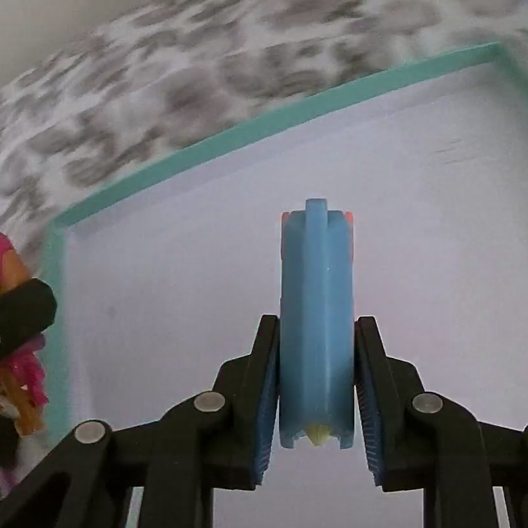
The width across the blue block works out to 1.9 centimeters.
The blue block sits 9.6 centimeters from the camera.
